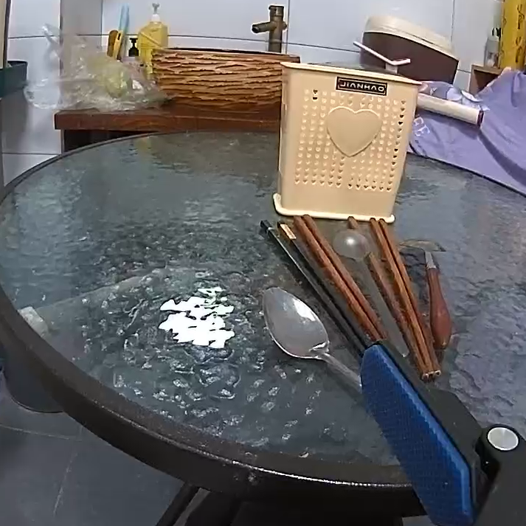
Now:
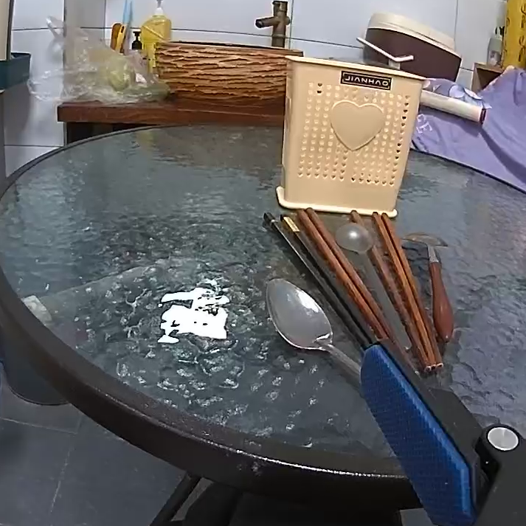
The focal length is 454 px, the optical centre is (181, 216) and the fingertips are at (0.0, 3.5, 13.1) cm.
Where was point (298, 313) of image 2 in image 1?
[294, 322]
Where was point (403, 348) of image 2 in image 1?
[401, 354]
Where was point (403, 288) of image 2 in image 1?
[400, 294]
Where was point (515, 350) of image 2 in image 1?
[513, 354]
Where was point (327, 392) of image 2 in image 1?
[324, 401]
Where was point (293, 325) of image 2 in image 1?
[290, 334]
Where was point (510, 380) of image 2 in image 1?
[509, 385]
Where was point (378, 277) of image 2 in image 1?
[376, 284]
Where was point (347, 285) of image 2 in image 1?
[344, 292]
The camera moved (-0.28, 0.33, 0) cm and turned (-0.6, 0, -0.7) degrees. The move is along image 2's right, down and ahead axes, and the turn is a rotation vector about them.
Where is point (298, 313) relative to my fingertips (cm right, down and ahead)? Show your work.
In image 1: (294, 322)
Lens distortion: small
Without the rotation = (294, 322) rotated by (0.6, 0, 0.7) degrees = (292, 318)
Disparity in x = 292 − 298 = -6 px, too small to triangulate
Depth ≈ 26.3 cm
Right of the camera ≈ 7.0 cm
Down from the camera ≈ 5.8 cm
From the fingertips = (right, down, depth) − fingertips = (7.0, 5.8, 26.3) − (0.0, 3.5, 13.1) = (7.0, 2.3, 13.2) cm
Is that point where the fingertips would close? no
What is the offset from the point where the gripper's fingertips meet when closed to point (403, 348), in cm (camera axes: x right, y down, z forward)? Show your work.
In image 1: (401, 354)
Lens distortion: too large to triangulate
Depth ≈ 25.2 cm
Right of the camera ≈ 13.9 cm
Down from the camera ≈ 8.3 cm
From the fingertips = (right, down, depth) − fingertips = (13.9, 8.3, 25.2) − (0.0, 3.5, 13.1) = (13.9, 4.8, 12.1) cm
Is that point where the fingertips would close? no
